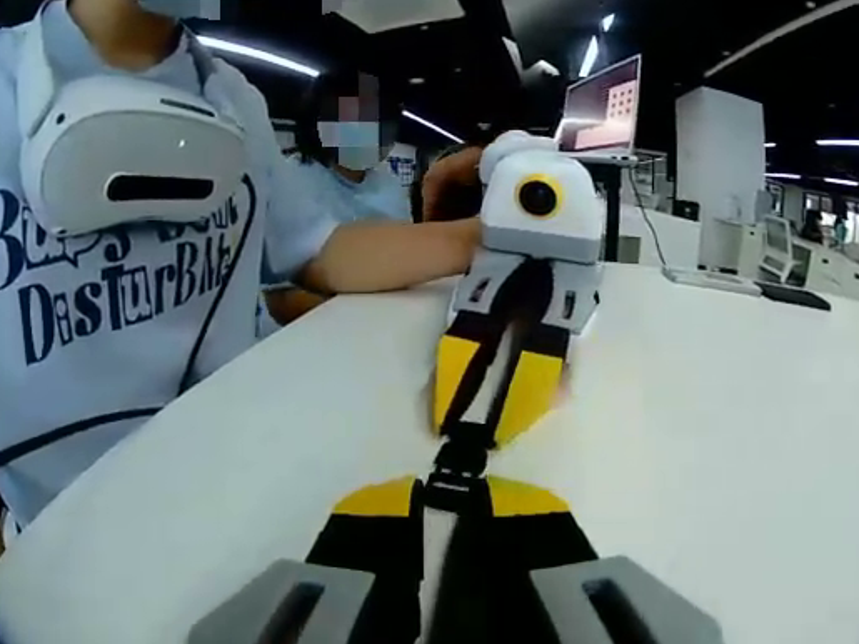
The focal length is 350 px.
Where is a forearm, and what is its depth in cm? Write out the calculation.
Position in the image: (386, 256)
Edge pixels: (390, 224), (392, 289)
Apparent span = √((392 − 390)² + (289 − 224)²) = 65 px
True span ≈ 6.8 cm
Distance from the camera = focal length × true span / apparent span = 350 × 6.8 / 65 = 36.6 cm
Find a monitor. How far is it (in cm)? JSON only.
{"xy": [597, 122], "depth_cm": 67.1}
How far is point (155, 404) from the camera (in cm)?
16.5
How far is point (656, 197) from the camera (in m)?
4.465
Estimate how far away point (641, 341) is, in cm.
24.0
